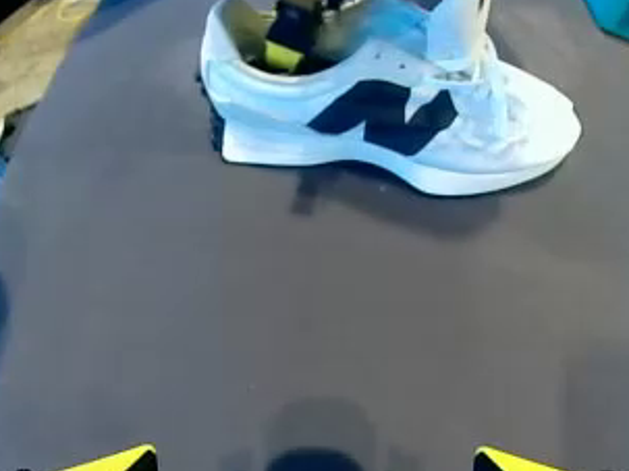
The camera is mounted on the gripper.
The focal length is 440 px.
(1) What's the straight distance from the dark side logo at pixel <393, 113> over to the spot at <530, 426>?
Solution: roughly 0.229 meters
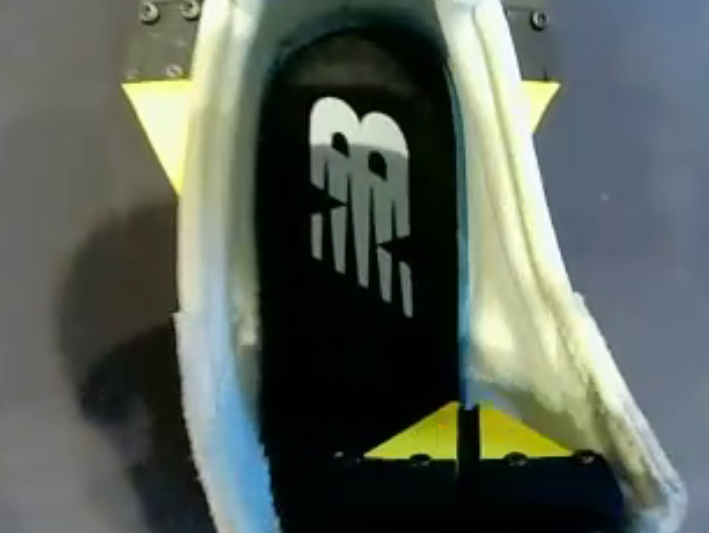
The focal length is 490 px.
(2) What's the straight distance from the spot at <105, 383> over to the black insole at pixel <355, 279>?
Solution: roughly 0.117 meters
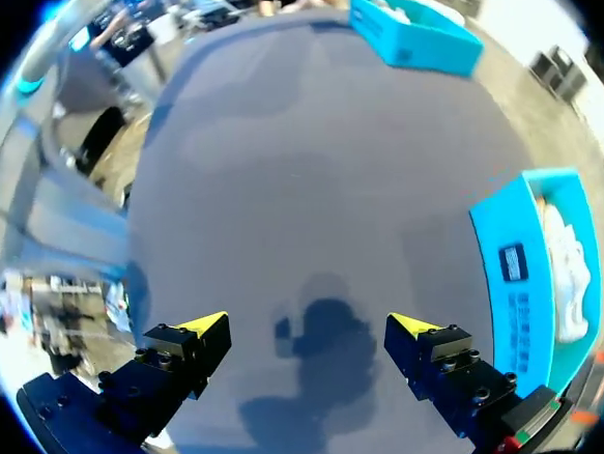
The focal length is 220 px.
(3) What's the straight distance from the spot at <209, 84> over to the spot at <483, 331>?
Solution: roughly 0.797 meters
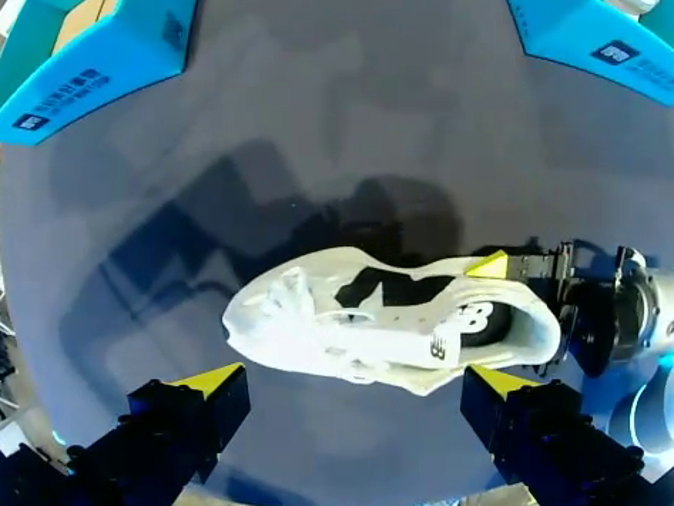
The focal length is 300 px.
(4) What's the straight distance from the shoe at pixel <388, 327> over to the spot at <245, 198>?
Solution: roughly 0.190 meters
